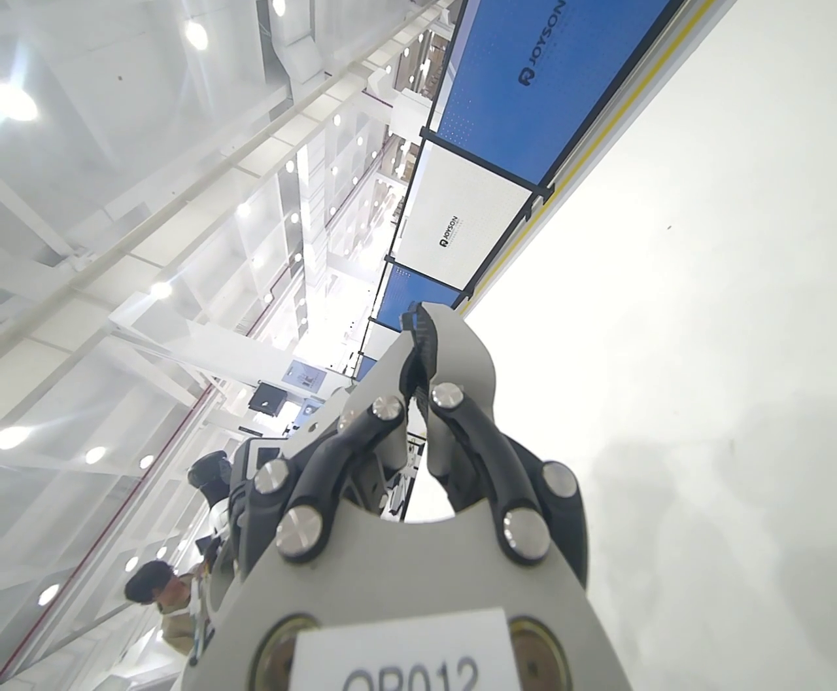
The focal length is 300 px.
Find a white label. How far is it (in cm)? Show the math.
Position in the image: (463, 651)
Edges: (295, 649), (511, 649)
Span in pixels = 511 - 295 = 216 px
Actual span ≈ 3.5 cm
Distance from the camera = focal length * actual span / span in pixels = 300 * 3.5 / 216 = 4.9 cm
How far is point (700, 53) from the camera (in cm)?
28.7
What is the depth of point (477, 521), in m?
0.07
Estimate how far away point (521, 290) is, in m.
0.49
